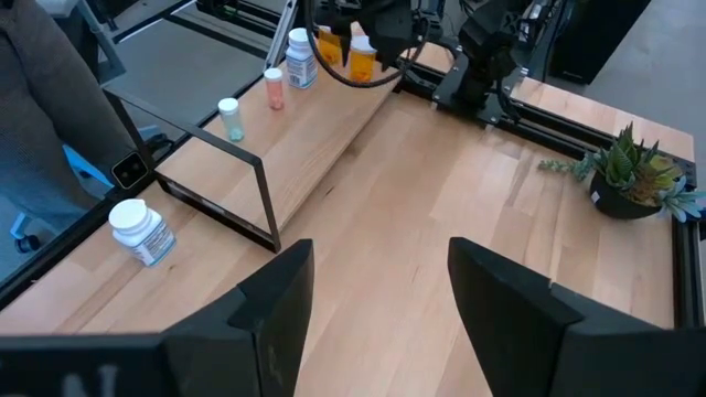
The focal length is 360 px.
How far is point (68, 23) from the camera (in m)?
1.008
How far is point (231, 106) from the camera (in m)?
0.475
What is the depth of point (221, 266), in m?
0.452
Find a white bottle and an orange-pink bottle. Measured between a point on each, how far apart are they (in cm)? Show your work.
White bottle: pixel (140, 231), depth ≈ 40.0 cm
Orange-pink bottle: pixel (273, 73), depth ≈ 52.9 cm
Offset in the image plane ≈ 25.4 cm
Depth offset = 52.9 - 40.0 = 12.9 cm
Distance = √(offset in the image plane² + depth offset²) = √(25.4² + 12.9²) = 28.5 cm
